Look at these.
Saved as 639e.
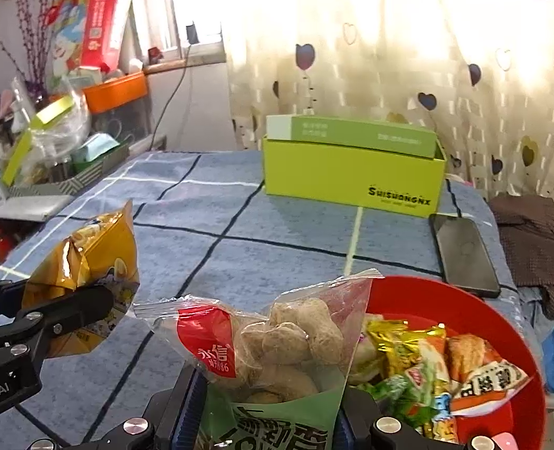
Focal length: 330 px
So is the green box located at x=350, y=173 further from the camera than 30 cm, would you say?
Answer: Yes
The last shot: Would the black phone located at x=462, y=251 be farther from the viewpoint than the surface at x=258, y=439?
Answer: Yes
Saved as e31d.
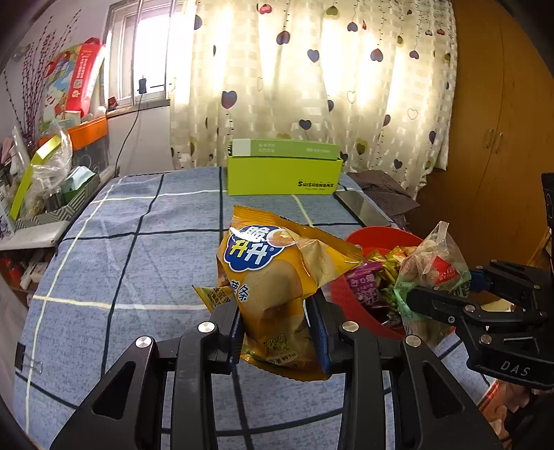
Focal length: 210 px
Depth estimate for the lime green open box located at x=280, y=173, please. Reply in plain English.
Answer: 45.5 cm or so.
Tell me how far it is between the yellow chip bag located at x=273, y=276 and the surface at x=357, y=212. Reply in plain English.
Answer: 40.4 cm
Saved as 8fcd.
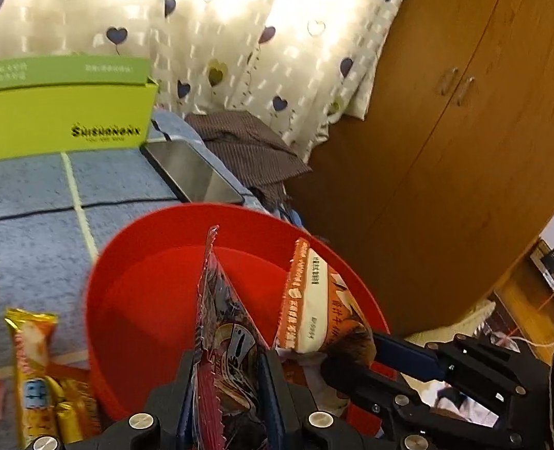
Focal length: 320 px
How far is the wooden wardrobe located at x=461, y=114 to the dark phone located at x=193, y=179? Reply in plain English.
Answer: My estimate is 74.4 cm.
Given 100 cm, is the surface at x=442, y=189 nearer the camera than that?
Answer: Yes
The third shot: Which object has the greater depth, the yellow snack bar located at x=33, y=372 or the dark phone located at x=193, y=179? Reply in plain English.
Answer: The dark phone is the more distant one.
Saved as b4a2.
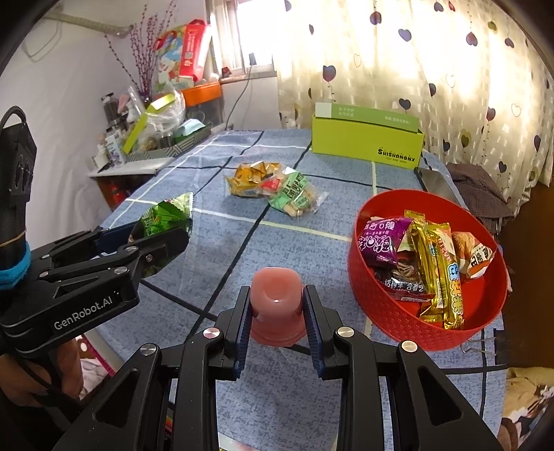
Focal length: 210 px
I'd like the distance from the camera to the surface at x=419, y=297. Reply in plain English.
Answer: Approximately 16.4 cm.
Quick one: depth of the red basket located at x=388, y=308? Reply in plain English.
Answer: That's 15.4 cm.
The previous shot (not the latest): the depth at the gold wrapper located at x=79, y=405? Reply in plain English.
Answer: Somewhere near 12.4 cm.
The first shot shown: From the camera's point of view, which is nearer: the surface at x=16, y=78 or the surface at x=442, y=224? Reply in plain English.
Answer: The surface at x=442, y=224 is nearer.
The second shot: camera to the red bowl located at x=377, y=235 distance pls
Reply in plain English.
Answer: Roughly 33.4 cm.
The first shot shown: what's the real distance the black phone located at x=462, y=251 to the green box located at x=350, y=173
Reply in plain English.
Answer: They're about 18.9 cm apart.
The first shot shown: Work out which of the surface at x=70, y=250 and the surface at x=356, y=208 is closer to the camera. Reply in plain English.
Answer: I'd say the surface at x=70, y=250.
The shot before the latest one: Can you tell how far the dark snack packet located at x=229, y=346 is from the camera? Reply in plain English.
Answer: It's about 10.7 cm away.
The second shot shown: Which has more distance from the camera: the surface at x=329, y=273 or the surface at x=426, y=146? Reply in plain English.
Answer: It would be the surface at x=426, y=146.
